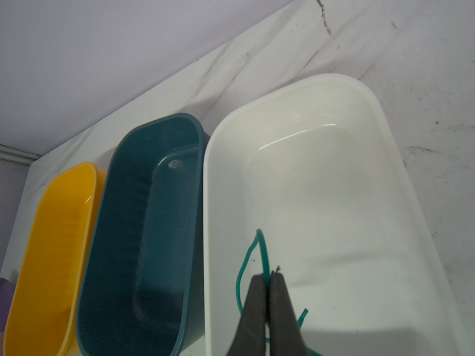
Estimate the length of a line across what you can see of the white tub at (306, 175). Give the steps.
Real span ≈ 16.4 cm
Edges: (204, 216), (422, 214)
Span in pixels = √((422 − 204)² + (216 − 214)²) = 218 px
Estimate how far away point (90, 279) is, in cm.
24.1
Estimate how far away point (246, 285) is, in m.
0.205
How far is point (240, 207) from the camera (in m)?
0.233
